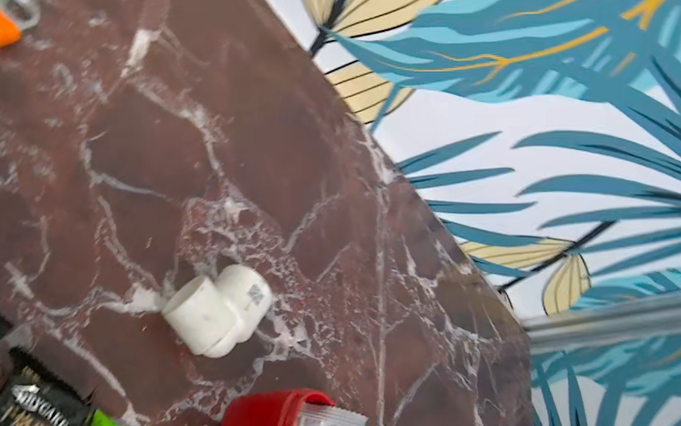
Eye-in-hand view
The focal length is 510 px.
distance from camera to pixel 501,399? 65.3 centimeters
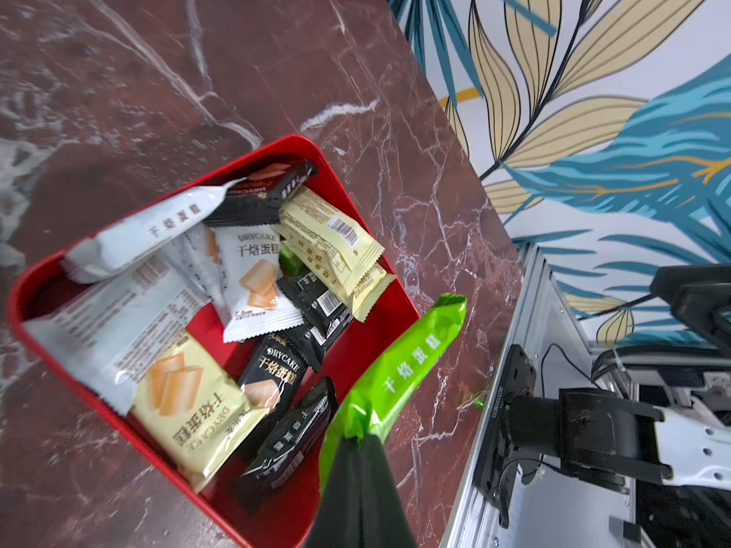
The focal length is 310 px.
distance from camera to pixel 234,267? 19.7 centimeters
